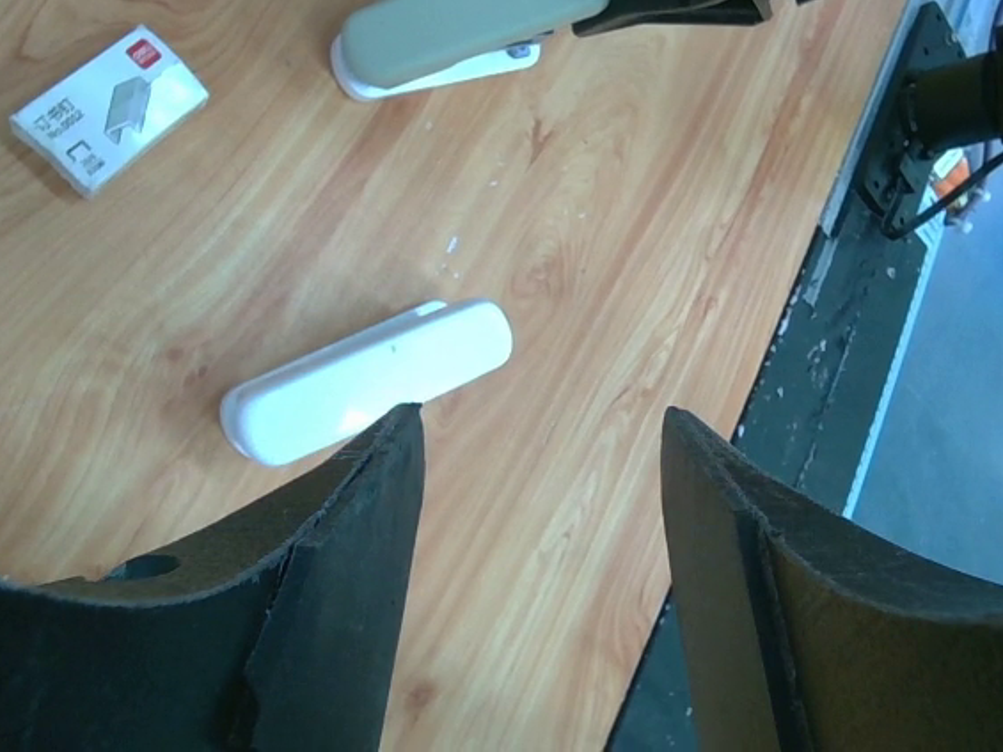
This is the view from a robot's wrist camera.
Q: Before I go further, how long is the small white box at (x=109, y=112)?
Options: 30 mm | 54 mm | 17 mm
A: 54 mm
Q: What's the camera depth reading for the small white box at (x=109, y=112)?
Options: 252 mm | 542 mm
A: 252 mm
